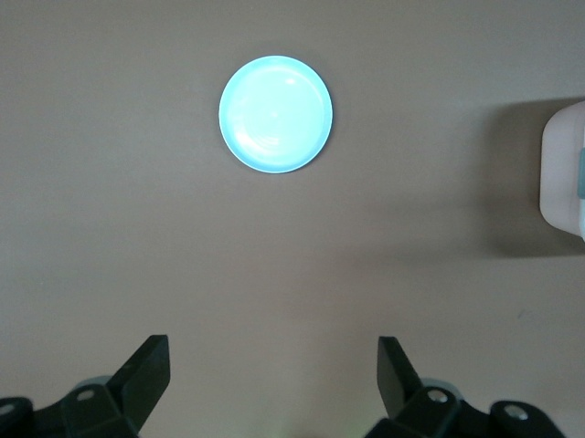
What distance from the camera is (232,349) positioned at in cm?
66.2

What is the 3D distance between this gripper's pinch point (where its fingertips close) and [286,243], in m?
0.46

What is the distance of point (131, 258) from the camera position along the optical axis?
2.123 feet

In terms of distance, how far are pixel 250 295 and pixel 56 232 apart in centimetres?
37.9

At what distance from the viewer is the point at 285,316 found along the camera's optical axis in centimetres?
64.5

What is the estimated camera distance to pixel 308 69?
563 mm

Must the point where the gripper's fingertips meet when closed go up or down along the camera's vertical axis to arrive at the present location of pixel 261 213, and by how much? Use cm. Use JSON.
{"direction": "up", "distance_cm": 7.9}

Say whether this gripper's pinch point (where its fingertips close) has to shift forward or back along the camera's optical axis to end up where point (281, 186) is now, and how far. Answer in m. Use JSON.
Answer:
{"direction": "forward", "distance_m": 0.445}

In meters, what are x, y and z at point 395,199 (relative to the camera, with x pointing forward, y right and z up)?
(0.600, 0.169, 0.040)

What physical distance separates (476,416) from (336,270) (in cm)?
52.3

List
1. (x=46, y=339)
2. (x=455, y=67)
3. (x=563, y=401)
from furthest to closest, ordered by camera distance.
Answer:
1. (x=46, y=339)
2. (x=563, y=401)
3. (x=455, y=67)

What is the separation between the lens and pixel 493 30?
55.0 cm

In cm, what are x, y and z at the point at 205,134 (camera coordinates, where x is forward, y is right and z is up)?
(60.4, -15.4, 15.1)

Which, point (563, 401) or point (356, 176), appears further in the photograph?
point (563, 401)

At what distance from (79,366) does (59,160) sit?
0.40 meters

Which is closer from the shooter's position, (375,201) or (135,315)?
(375,201)

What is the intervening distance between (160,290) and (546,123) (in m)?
0.72

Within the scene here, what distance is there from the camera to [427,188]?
0.59 m

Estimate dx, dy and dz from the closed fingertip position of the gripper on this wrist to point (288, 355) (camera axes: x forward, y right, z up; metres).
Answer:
(0.493, -0.003, -0.184)

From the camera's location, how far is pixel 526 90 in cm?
56.0

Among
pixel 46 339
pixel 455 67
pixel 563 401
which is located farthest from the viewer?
pixel 46 339

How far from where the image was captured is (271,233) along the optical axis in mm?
623

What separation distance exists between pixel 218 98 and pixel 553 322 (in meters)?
0.70

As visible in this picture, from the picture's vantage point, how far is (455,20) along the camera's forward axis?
551 millimetres

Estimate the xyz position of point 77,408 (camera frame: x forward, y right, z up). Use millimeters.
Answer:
(99, -61, -52)

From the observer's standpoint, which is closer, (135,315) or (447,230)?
(447,230)

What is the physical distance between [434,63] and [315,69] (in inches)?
7.48
